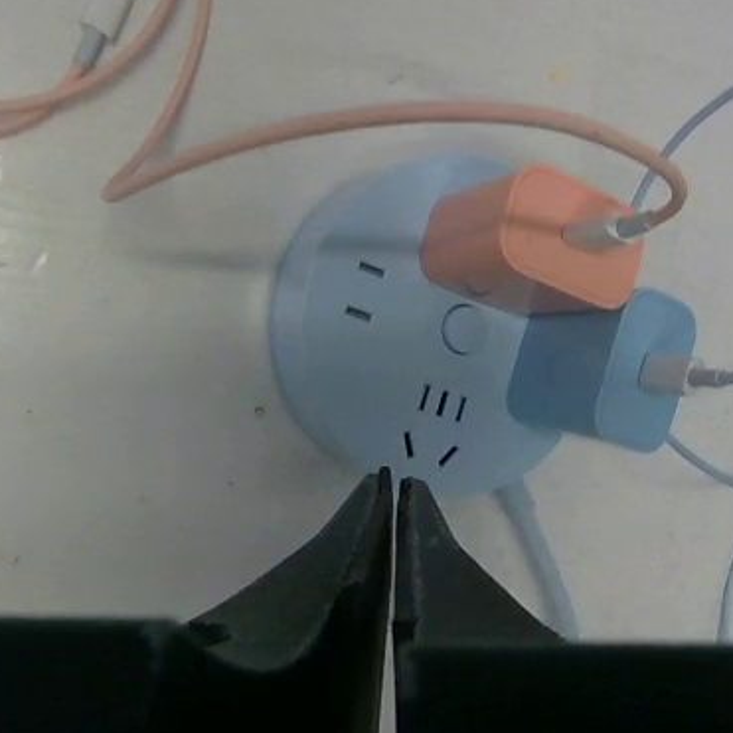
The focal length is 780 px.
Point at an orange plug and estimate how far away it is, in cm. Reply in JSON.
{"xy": [496, 247], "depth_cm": 18.4}
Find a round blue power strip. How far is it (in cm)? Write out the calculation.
Pixel: (392, 366)
Edges: (375, 173), (432, 486)
Apparent size = √((432 - 375)² + (486 - 173)²) = 318 px
Physical size ≈ 9.3 cm
Depth = focal length · physical size / apparent size = 780 · 9.3 / 318 = 22.8 cm
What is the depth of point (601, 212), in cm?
19.2
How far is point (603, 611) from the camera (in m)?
0.299
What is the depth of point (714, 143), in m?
0.303
